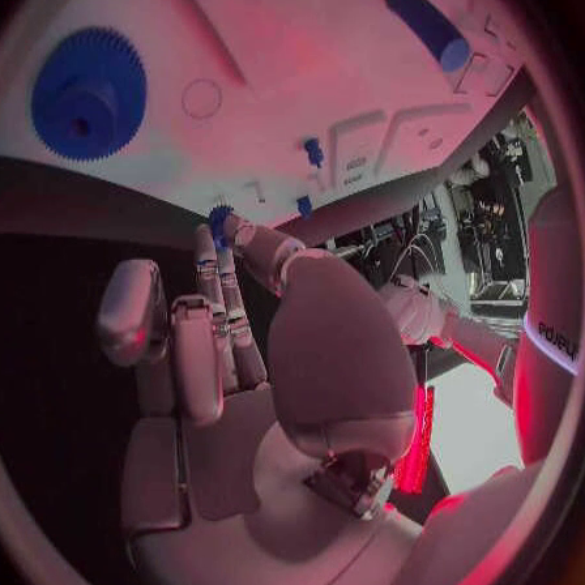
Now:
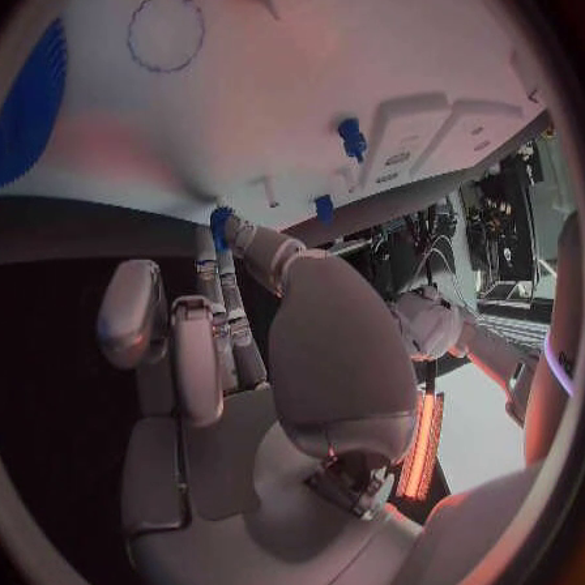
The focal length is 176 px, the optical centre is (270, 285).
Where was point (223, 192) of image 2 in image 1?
[223, 193]
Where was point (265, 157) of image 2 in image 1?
[254, 167]
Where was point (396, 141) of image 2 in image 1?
[350, 150]
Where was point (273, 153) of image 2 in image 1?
[259, 165]
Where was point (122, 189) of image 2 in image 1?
[157, 184]
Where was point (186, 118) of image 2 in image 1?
[206, 143]
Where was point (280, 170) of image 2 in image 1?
[265, 176]
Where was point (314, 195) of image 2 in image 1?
[295, 196]
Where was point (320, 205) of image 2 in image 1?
[301, 205]
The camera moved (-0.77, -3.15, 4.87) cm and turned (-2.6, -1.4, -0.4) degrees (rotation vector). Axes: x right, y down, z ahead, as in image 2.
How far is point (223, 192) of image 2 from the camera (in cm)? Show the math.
In image 1: (223, 193)
Lens distortion: too large to triangulate
Depth ≈ 12.6 cm
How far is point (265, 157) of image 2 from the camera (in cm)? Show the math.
In image 1: (254, 167)
Lens distortion: too large to triangulate
Depth ≈ 10.3 cm
